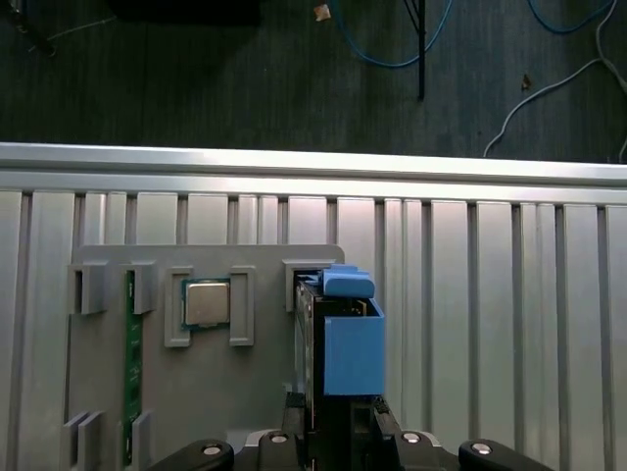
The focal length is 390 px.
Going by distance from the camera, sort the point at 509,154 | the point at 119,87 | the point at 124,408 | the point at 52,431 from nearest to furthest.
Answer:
the point at 124,408
the point at 52,431
the point at 119,87
the point at 509,154

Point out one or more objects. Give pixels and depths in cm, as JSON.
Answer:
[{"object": "disk", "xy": [350, 352], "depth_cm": 12.2}]

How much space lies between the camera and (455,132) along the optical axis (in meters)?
1.20

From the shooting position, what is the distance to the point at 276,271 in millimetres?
301

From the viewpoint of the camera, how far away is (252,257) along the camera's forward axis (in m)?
0.30

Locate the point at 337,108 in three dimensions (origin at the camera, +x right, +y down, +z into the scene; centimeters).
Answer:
(7.2, -39.5, 116.3)

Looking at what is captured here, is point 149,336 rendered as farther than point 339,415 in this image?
Yes

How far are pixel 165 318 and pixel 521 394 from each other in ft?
0.96

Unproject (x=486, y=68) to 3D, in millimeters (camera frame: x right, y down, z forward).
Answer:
(549, -545, 1220)

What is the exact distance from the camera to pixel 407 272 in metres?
0.32

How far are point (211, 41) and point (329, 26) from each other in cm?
36.1

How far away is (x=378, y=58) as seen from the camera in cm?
118.6

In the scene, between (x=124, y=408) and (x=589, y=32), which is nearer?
(x=124, y=408)

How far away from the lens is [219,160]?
31.0 cm

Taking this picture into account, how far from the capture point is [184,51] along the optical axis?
1.14m

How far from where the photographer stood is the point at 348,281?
0.427 feet

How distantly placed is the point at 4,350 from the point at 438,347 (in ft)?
1.10

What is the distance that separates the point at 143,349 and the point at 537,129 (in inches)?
52.30
